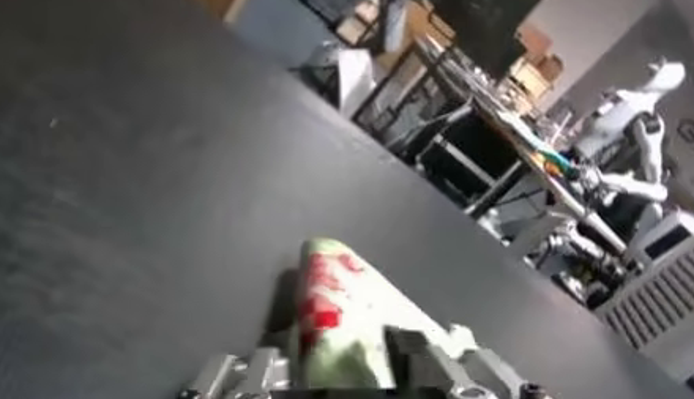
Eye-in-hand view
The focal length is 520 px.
Work out which of point (674, 357) and point (428, 163) is closer to the camera. Tell me briefly.
=> Point (674, 357) is closest.
Camera distance of point (194, 101)? Tell me briefly.
=> 0.38 m, roughly.
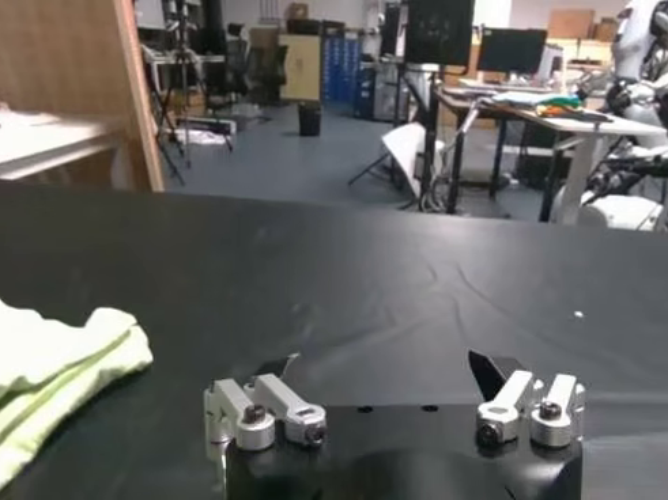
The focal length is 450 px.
Work out which of point (324, 33) and point (622, 284) is closer to the camera. Tell me briefly.
=> Point (622, 284) is closest.
Camera distance of point (438, 61)? Tell me briefly.
=> 2.00 m, roughly.
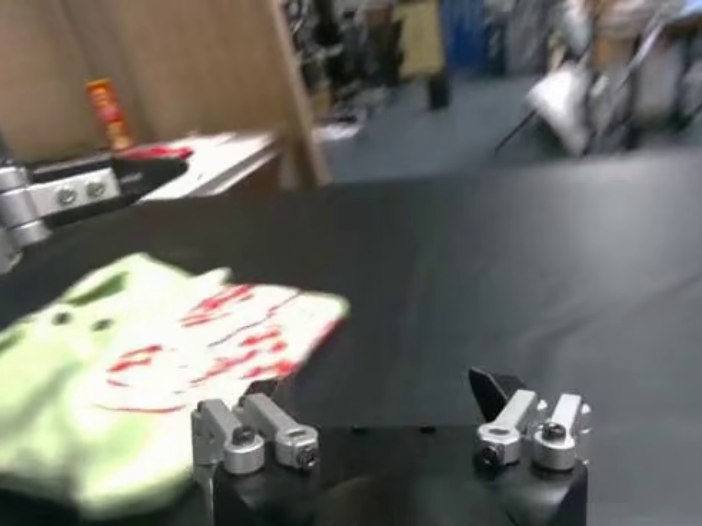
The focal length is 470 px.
Work out which of point (569, 299) and point (515, 232) is closer to the camera. Tell me briefly.
=> Point (569, 299) is closest.
Camera distance of point (73, 492)? Tell me briefly.
=> 0.24 m, roughly.
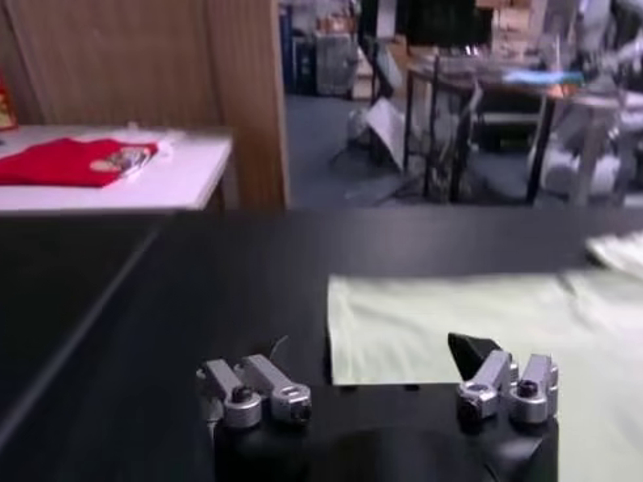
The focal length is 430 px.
Work out which of point (275, 33) and point (441, 72) is closer to the camera. Tell me briefly.
=> Point (275, 33) is closest.
Camera distance of point (356, 67)? Tell me briefly.
=> 5.72 m, roughly.
